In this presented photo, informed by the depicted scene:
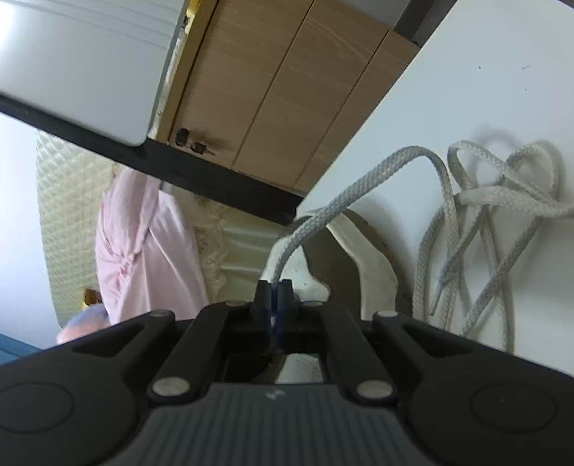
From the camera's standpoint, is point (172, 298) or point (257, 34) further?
point (172, 298)

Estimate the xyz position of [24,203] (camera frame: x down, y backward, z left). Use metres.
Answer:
(-0.109, -1.230, 1.188)

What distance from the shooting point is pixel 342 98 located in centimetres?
60.6

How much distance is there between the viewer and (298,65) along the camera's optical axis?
55.1cm

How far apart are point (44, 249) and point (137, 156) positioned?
4.598 feet

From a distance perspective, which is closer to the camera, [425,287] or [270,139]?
[425,287]

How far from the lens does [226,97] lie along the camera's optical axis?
0.59m

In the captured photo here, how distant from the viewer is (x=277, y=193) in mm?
401

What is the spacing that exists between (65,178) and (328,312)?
1.25 metres

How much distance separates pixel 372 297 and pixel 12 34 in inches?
15.45

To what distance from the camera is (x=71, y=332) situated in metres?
1.07

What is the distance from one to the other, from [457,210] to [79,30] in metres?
0.32

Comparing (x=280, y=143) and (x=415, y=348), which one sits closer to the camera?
(x=415, y=348)

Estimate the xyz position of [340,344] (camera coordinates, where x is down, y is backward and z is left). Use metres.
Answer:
(0.025, -0.073, -0.012)

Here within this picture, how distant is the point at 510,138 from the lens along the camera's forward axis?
5.62 inches

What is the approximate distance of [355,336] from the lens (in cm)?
7.6

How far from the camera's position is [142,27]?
0.744 feet
